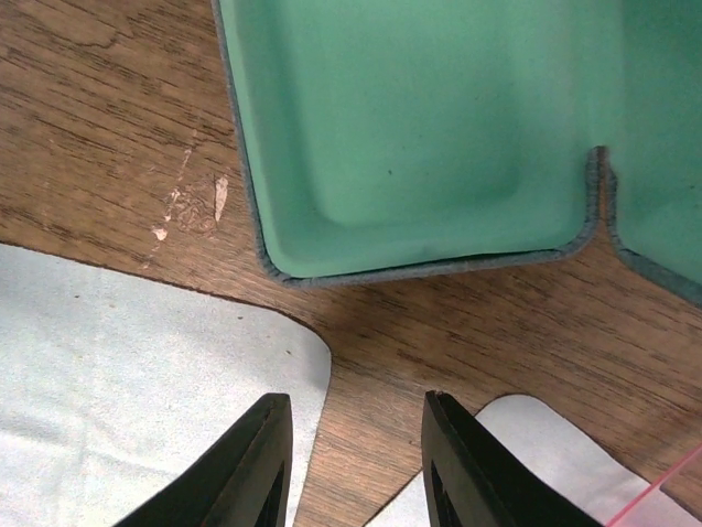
Operator: Calculate the distance from the surface at (90, 192) to the surface at (93, 172). Use millimetres.
Robot: 5 mm
Operator: In the actual world, the surface at (439, 440) is how far from the surface at (205, 290) in millimetres?
Robot: 65 mm
Operator: I'd like to know the distance between the surface at (570, 76) and the surface at (366, 195). Use millimetres.
Robot: 47 mm
Operator: Find the depth of the surface at (366, 195). Use millimetres.
Robot: 98 mm
Operator: How much more distant than the surface at (439, 440) is the surface at (205, 290) in millimetres?
Robot: 23 mm
